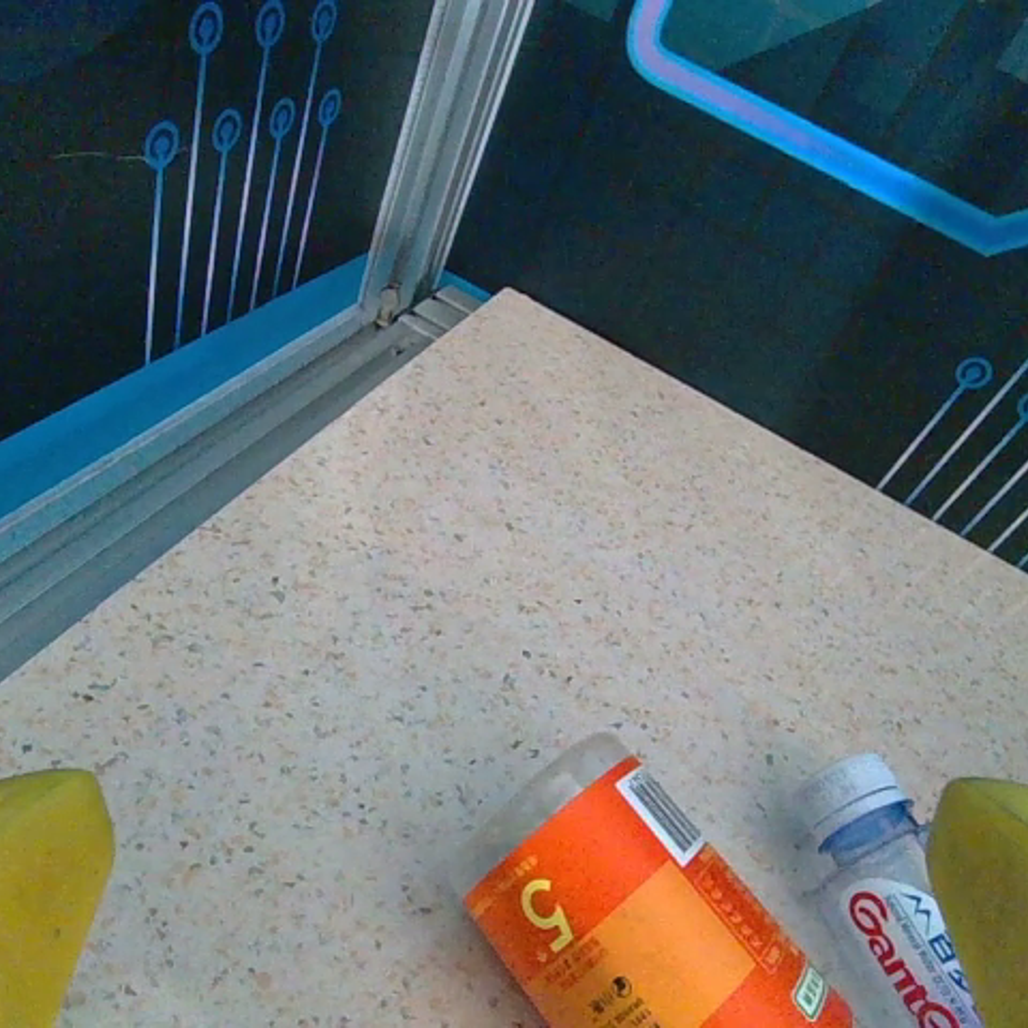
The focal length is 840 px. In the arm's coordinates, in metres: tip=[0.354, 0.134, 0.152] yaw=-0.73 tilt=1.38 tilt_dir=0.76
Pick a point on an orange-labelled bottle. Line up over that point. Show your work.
Orange-labelled bottle: at (645, 911)
Where the gripper would land: below the image
Gap right in the image ≈ 0.060 m
Gap up in the image ≈ 0.035 m
Image right, in the arm's axes = (cos(yaw), sin(yaw)) = (cos(-0.73), sin(-0.73)) = (0.745, -0.667)
Image up, in the arm's axes = (-sin(yaw), cos(yaw)) = (0.667, 0.745)
Move = gap right · image right + gap up · image up = 0.060 · (0.745, -0.667) + 0.035 · (0.667, 0.745) = (0.068, -0.014) m
New position = tip + move = (0.354, 0.134) + (0.068, -0.014) = (0.422, 0.120) m
Distance to move = √(0.068² + (-0.014)²) = 0.069 m
Lined up before moving (within 0.02 m)? 0.069 ≥ 0.02, so no
